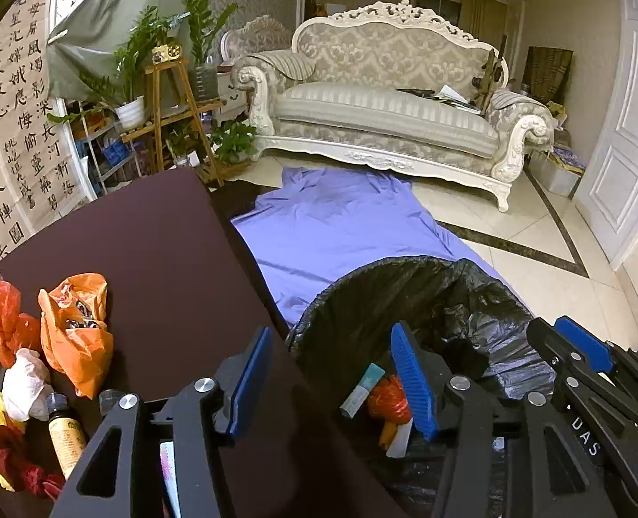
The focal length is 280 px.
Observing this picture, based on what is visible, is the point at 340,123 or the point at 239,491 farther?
the point at 340,123

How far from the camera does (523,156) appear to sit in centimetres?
112.0

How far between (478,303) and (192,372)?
0.30m

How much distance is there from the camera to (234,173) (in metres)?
1.51

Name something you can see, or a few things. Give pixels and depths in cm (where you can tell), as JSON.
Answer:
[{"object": "small amber bottle", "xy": [67, 439]}, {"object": "white-and-teal tubes", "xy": [362, 391], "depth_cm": 31.0}, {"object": "dark brown table", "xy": [149, 249], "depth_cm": 19.7}]

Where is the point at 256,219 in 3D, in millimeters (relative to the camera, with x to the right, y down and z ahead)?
(-288, -183, 1231)

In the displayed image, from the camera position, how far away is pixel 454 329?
292mm

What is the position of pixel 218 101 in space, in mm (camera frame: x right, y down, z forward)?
(-519, -807, 1165)

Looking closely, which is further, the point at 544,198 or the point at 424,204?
the point at 544,198

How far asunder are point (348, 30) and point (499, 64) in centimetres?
110.3

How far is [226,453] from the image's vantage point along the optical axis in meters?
0.10

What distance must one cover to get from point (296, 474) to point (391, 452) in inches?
9.44

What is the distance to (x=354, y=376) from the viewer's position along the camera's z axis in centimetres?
31.8

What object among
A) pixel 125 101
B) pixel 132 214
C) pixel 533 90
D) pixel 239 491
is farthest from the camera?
pixel 533 90

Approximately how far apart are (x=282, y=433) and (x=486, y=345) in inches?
9.96

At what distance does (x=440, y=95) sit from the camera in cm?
139.0

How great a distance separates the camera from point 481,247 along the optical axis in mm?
1137

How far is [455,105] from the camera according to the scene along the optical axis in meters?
1.23
